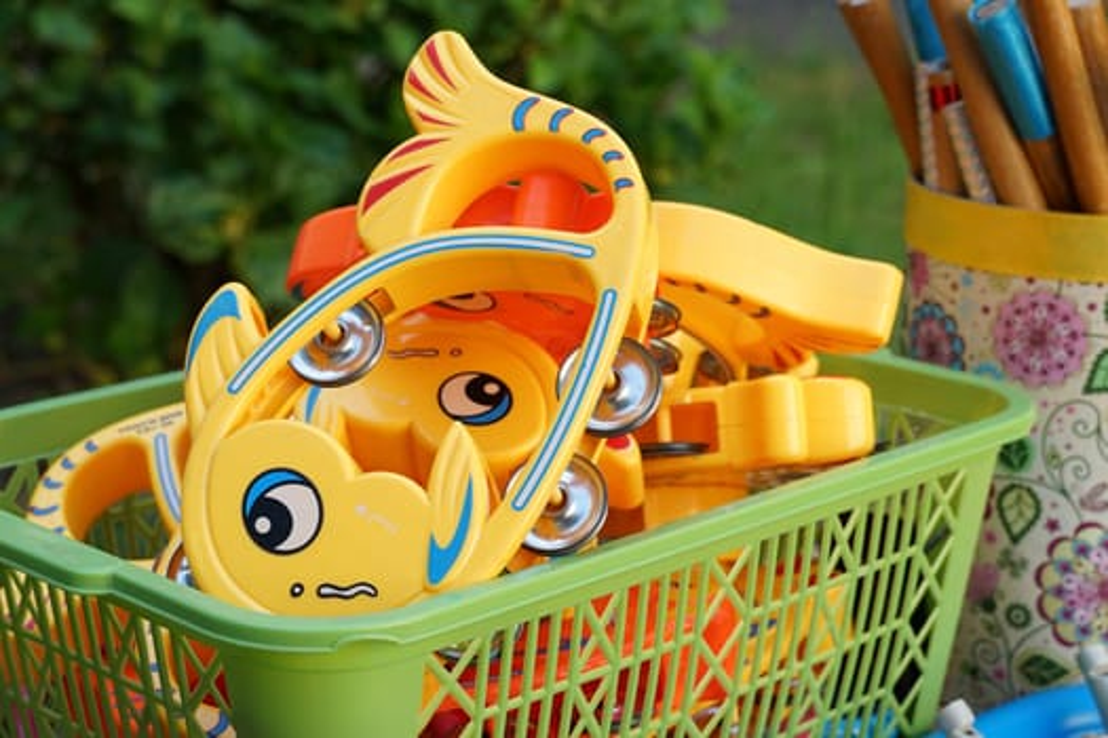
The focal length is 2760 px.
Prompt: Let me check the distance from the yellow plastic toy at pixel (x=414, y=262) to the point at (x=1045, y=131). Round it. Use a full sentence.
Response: The 3D distance between the yellow plastic toy at pixel (x=414, y=262) and the point at (x=1045, y=131) comes to 31 centimetres.

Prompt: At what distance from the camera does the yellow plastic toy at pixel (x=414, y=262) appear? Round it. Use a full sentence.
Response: The distance from the camera to the yellow plastic toy at pixel (x=414, y=262) is 106 centimetres.

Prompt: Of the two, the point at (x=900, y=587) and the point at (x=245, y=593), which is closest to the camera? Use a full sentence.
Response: Out of the point at (x=900, y=587) and the point at (x=245, y=593), closest to the camera is the point at (x=245, y=593).

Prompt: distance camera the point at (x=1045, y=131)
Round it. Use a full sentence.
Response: The point at (x=1045, y=131) has a depth from the camera of 120 centimetres.

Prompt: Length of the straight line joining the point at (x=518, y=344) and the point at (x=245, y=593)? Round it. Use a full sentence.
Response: The distance of the point at (x=518, y=344) from the point at (x=245, y=593) is about 17 centimetres.

